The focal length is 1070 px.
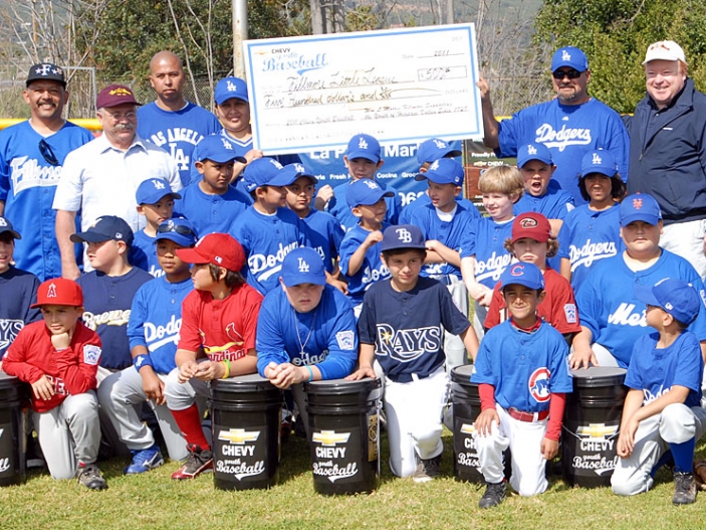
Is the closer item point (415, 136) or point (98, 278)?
point (98, 278)

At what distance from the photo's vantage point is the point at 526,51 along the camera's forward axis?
28.7 m

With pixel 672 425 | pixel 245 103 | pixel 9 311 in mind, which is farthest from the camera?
pixel 245 103

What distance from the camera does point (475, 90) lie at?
27.5 ft

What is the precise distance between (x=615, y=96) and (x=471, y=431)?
15124 millimetres

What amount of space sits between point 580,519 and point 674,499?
608mm

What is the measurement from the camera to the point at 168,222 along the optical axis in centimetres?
693

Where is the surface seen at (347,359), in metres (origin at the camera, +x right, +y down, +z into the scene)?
(-0.03, 0.56, 6.36)

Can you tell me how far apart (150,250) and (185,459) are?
1.48m

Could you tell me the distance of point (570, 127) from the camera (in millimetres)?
7790

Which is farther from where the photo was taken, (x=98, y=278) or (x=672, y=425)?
(x=98, y=278)

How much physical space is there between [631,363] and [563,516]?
0.98 m

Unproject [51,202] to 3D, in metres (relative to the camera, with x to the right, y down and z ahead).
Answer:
(-2.17, -0.45, 7.65)

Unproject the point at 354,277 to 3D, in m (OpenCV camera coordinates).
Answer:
(0.01, 0.08, 7.44)

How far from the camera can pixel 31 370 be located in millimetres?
6355

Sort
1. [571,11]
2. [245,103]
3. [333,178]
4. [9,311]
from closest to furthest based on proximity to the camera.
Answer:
[9,311], [245,103], [333,178], [571,11]

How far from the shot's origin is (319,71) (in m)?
8.61

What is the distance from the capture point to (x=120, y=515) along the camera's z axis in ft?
18.9

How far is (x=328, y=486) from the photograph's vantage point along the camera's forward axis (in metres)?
6.05

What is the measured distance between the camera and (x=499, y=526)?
214 inches

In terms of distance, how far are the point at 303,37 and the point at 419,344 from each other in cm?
325

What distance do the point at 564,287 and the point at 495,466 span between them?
4.19 ft

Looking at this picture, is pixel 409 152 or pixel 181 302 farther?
pixel 409 152
